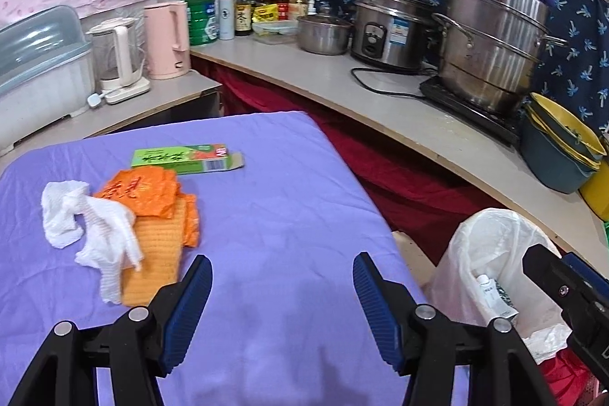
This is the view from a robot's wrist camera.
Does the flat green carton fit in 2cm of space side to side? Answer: No
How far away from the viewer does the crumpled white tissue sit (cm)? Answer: 28.5cm
